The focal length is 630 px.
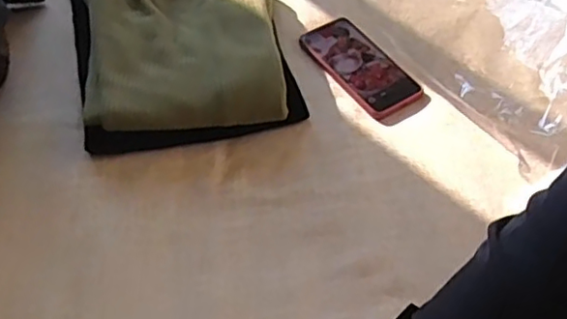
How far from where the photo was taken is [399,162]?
0.683 metres

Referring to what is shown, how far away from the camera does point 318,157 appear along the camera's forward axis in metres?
0.700

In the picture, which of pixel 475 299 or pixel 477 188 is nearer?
pixel 475 299

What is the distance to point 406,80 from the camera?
76.0 cm

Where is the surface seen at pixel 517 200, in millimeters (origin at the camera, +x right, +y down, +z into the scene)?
(241, 42, 640)

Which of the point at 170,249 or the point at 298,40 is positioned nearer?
the point at 170,249

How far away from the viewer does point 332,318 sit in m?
0.568

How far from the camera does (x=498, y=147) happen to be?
0.691 m

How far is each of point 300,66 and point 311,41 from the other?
47 millimetres

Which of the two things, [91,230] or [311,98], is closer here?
[91,230]

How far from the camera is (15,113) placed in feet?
2.343

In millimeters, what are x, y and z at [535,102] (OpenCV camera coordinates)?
(297, -66, 733)

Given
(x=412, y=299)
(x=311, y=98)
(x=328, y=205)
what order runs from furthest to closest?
(x=311, y=98) > (x=328, y=205) > (x=412, y=299)

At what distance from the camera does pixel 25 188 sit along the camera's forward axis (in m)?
0.651

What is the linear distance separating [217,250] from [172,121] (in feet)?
0.492

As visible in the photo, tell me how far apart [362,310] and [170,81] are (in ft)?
1.051

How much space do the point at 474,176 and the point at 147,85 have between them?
1.195 feet

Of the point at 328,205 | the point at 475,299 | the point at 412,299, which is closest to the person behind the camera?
the point at 475,299

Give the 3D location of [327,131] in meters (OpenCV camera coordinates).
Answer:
(0.051, -0.031, 0.724)

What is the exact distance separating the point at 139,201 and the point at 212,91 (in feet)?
0.472

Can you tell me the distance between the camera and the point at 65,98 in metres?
0.730

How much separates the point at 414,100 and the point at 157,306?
1.250 feet

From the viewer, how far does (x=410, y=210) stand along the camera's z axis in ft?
2.102
